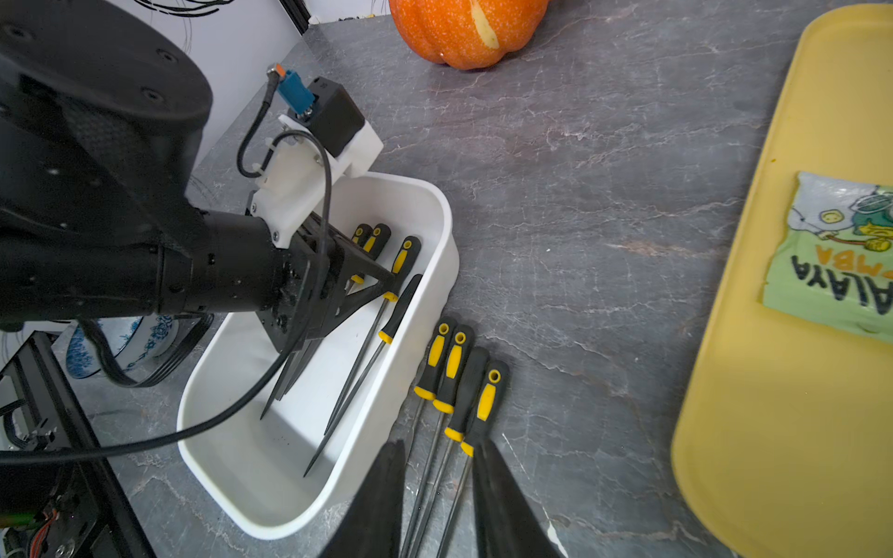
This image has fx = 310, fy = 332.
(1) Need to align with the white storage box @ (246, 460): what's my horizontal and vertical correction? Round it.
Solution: left: 15 cm, down: 14 cm
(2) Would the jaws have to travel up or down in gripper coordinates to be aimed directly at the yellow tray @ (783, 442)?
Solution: down
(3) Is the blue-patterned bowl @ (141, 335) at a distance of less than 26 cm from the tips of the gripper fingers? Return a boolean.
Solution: false
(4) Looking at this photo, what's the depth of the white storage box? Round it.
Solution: 24 cm
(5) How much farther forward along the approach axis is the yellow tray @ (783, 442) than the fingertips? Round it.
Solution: 5 cm
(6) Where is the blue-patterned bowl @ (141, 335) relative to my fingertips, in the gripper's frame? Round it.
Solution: left: 31 cm, down: 11 cm, forward: 20 cm
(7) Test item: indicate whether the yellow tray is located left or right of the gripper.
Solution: right
